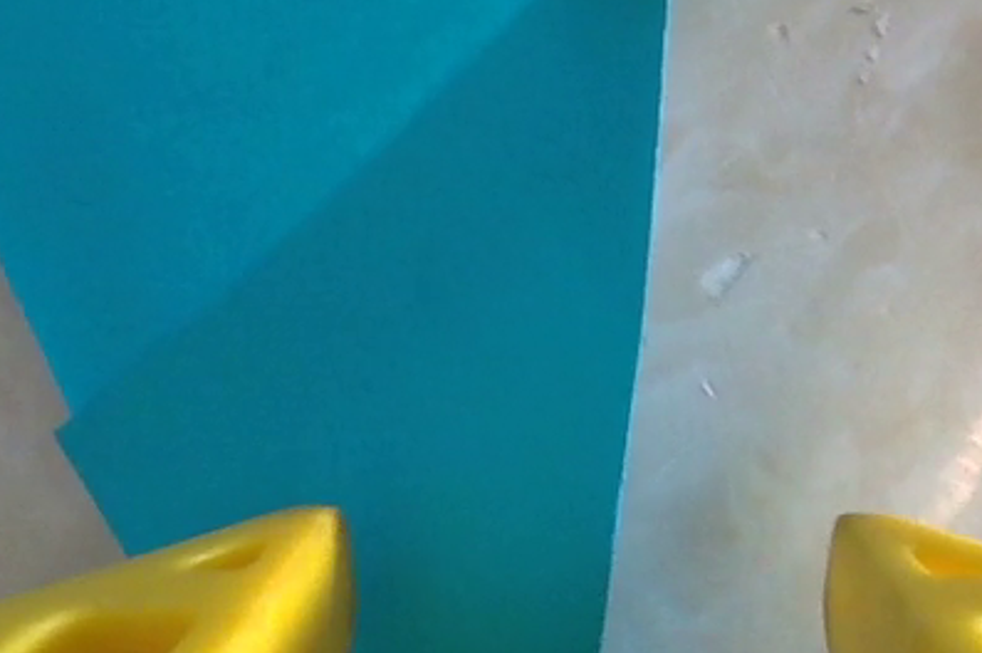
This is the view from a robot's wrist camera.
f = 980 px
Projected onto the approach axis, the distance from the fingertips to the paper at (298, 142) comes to 4.5 centimeters.
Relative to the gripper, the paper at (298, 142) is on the left.
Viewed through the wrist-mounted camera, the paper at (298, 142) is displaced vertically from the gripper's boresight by 2.5 centimeters up.
